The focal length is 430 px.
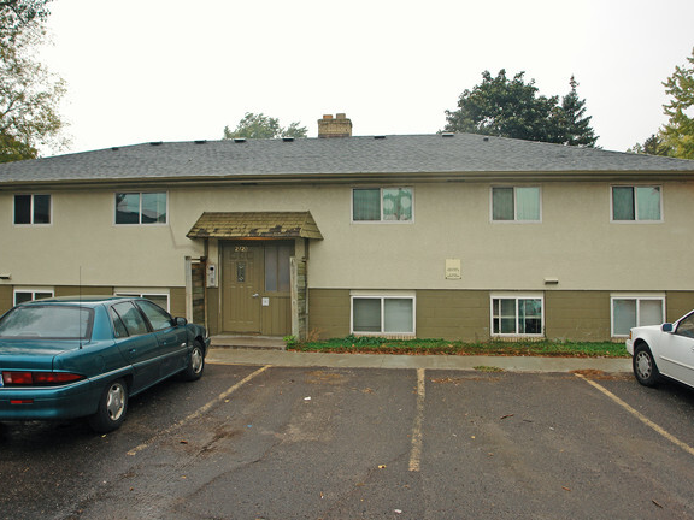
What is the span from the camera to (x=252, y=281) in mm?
10910

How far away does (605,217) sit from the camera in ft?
33.5

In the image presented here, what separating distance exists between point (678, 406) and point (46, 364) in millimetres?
7902

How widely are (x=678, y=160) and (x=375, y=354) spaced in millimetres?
8954

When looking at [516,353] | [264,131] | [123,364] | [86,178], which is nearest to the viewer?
[123,364]

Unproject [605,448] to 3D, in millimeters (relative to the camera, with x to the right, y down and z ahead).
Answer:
(2821, 2056, 4589)

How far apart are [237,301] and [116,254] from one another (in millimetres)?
3584

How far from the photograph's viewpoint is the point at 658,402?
6060mm

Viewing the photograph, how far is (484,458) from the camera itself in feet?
14.4

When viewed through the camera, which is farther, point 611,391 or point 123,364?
point 611,391

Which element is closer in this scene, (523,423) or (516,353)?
(523,423)

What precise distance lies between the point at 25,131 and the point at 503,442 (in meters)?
30.1

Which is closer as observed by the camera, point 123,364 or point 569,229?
point 123,364

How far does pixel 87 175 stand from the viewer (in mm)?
11414

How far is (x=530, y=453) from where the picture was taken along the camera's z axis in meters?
4.49

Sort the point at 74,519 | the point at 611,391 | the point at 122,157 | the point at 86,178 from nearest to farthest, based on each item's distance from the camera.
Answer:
the point at 74,519, the point at 611,391, the point at 86,178, the point at 122,157

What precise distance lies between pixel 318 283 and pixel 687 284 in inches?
349

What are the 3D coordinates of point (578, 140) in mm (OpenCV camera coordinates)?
(20512, -10608, 37216)

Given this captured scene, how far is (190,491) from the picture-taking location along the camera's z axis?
148 inches

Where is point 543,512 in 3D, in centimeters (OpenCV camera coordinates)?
(158, 202, 339)

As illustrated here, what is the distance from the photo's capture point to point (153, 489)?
380cm

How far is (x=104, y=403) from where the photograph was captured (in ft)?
16.1

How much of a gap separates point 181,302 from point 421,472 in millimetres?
8770
